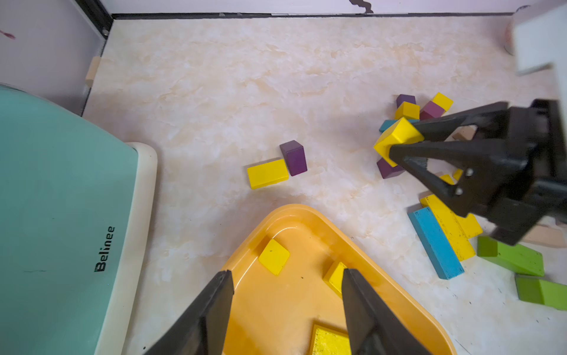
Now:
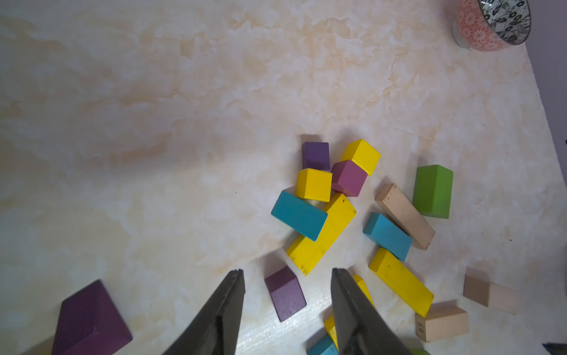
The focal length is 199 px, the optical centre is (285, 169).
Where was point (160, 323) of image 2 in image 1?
[320, 167]
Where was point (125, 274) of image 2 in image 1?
[305, 140]
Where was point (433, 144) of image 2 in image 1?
hidden
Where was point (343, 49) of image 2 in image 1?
[419, 56]
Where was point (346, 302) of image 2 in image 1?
on the gripper
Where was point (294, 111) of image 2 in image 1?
[390, 83]
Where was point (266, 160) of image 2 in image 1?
[375, 104]
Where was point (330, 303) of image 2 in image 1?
[423, 190]
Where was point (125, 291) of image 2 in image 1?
[305, 148]
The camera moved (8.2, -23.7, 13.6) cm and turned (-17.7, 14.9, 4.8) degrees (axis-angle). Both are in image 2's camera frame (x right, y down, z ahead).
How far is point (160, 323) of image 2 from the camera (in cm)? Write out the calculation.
Same point in image 1: (320, 167)
Lens distortion: small, but non-square pixels can throw off triangulation
Depth ≈ 18.1 cm
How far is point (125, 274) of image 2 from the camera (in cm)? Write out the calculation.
Same point in image 1: (305, 140)
Lens distortion: small, but non-square pixels can throw off triangulation
Depth ≈ 17.7 cm
